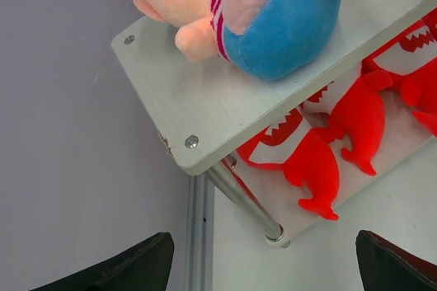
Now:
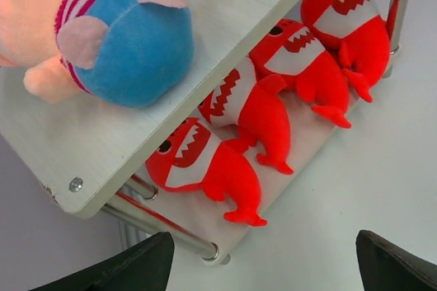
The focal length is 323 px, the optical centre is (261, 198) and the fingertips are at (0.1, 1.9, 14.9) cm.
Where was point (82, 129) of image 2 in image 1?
[205, 90]
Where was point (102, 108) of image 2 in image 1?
[228, 74]
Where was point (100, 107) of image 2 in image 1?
[226, 73]
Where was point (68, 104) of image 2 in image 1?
[196, 64]
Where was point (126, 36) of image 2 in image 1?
[284, 9]
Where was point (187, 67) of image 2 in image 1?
[321, 49]
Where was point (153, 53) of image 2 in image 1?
[302, 30]
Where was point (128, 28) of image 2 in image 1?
[287, 2]
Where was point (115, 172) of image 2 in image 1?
[231, 138]
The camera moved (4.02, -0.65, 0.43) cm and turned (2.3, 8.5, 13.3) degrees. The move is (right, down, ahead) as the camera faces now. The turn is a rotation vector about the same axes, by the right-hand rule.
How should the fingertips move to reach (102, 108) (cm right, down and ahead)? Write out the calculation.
Match in image 1: (228, 74)
Lens distortion: small
With the camera's turn undone = (228, 74) rotated by (-2.3, -8.5, -13.3) degrees = (153, 101)
Disparity in x = 153 - 102 = 51 px
Pixels from centre = 153 - 261 = -108 px
Depth = (focal length * move right - pixels from centre * move ahead) / disparity = (323 * 4.02 - (-108) * 0.43) / 51 = (1298.46 - (-46.44)) / 51 = 1344.9 / 51 = 26.4 cm
Right of the camera ≈ -13.2 cm
Down from the camera ≈ -7.5 cm
From the fingertips = (right, down, depth) - fingertips = (-13.2, -7.5, 26.4) - (0.1, 1.9, 14.9) = (-13.3, -9.4, 11.5) cm
If I closed now, would that point be between the fingertips? no
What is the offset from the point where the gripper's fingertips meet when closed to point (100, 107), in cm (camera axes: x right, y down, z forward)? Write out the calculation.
Match in image 1: (226, 73)
Lens distortion: small
With the camera's turn undone = (226, 73) rotated by (-2.3, -8.5, -13.3) degrees = (150, 101)
Disparity in x = 150 - 100 = 50 px
Pixels from centre = 150 - 261 = -111 px
Depth = (focal length * move right - pixels from centre * move ahead) / disparity = (323 * 4.02 - (-111) * 0.43) / 50 = (1298.46 - (-47.73)) / 50 = 1346.19 / 50 = 26.9 cm
Right of the camera ≈ -13.5 cm
Down from the camera ≈ -7.7 cm
From the fingertips = (right, down, depth) - fingertips = (-13.5, -7.7, 26.9) - (0.1, 1.9, 14.9) = (-13.6, -9.6, 12.0) cm
If I closed now, would that point be between the fingertips? no
